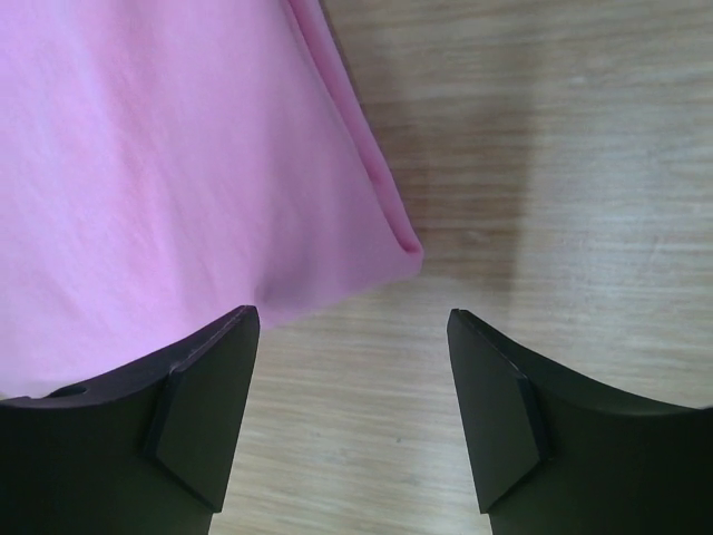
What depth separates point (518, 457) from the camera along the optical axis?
0.09 m

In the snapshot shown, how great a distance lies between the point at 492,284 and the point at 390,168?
0.187ft

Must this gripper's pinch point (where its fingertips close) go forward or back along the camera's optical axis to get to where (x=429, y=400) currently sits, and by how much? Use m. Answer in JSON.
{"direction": "forward", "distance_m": 0.040}

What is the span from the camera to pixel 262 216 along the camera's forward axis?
0.16 metres

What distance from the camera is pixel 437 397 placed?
187 mm

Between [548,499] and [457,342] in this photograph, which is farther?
[457,342]

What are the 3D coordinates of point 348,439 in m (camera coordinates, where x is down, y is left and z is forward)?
(0.083, 0.005, 0.210)

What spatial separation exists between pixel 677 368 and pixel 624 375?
17mm

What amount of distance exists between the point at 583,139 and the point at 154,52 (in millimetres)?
145

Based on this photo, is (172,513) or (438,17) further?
(438,17)

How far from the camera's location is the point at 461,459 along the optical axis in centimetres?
19.6

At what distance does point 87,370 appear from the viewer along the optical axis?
0.666 feet

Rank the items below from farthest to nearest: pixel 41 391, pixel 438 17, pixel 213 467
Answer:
1. pixel 41 391
2. pixel 438 17
3. pixel 213 467

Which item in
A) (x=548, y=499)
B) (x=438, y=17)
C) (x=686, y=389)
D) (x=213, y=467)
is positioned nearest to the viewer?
(x=548, y=499)

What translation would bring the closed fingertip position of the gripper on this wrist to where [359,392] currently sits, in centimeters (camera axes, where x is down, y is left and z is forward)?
(3.9, -0.3, 4.9)

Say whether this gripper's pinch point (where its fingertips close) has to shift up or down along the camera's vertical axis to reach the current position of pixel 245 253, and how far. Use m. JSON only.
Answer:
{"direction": "up", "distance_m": 0.023}

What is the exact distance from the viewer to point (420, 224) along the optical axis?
0.16 metres

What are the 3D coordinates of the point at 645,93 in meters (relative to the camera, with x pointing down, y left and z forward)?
(-0.052, -0.085, 0.128)

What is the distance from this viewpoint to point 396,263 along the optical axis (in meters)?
0.17

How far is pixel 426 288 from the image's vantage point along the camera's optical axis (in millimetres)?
170

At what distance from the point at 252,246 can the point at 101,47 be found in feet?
0.28

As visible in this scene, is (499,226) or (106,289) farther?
(106,289)

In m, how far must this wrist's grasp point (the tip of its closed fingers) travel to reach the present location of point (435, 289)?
0.04

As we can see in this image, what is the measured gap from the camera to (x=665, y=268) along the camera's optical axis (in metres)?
0.14

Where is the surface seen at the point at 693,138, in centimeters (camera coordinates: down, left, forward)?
(-3.8, -10.0, 12.9)

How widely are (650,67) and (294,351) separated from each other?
167 mm
